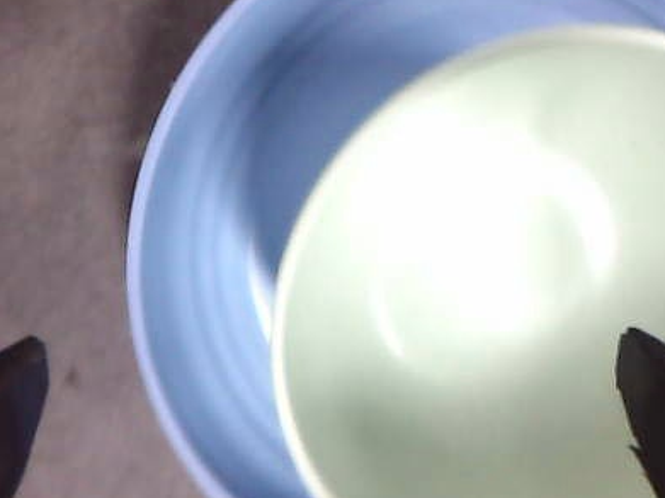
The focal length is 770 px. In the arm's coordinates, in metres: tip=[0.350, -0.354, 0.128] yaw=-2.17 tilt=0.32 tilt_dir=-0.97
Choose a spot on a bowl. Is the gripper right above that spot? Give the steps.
Bowl: at (555, 305)
Spot straight below the gripper: (315, 288)
Offset right in the picture ~ 0.073 m
Offset up in the picture ~ -0.017 m
Picture right, in the arm's axes = (cos(yaw), sin(yaw)) = (cos(-2.17), sin(-2.17)) = (-0.564, -0.826)
Picture up, in the arm's axes = (-sin(yaw), cos(yaw)) = (0.826, -0.564)
Move = offset right * picture right + offset up * picture up = 0.073 * (-0.564, -0.826) + (-0.017) * (0.826, -0.564) = (-0.055, -0.051) m
Target = tip + move = (0.350, -0.354) + (-0.055, -0.051) = (0.295, -0.405) m
Length of the move = sqrt((-0.055)**2 + (-0.051)**2) = 0.075 m
Lined up (within 0.02 m)? 0.075 >= 0.02, so no
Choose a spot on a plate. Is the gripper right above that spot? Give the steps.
Plate: at (221, 203)
Spot straight below the gripper: (315, 288)
Offset right in the picture ~ -0.022 m
Offset up in the picture ~ 0.016 m
Picture right, in the arm's axes = (cos(yaw), sin(yaw)) = (cos(-2.17), sin(-2.17)) = (-0.564, -0.826)
Picture up, in the arm's axes = (-sin(yaw), cos(yaw)) = (0.826, -0.564)
Move = offset right * picture right + offset up * picture up = -0.022 * (-0.564, -0.826) + 0.016 * (0.826, -0.564) = (0.026, 0.009) m
Target = tip + move = (0.350, -0.354) + (0.026, 0.009) = (0.376, -0.345) m
Length of the move = sqrt(0.026**2 + 0.009**2) = 0.028 m
Lined up (within 0.02 m)? 0.028 >= 0.02, so no
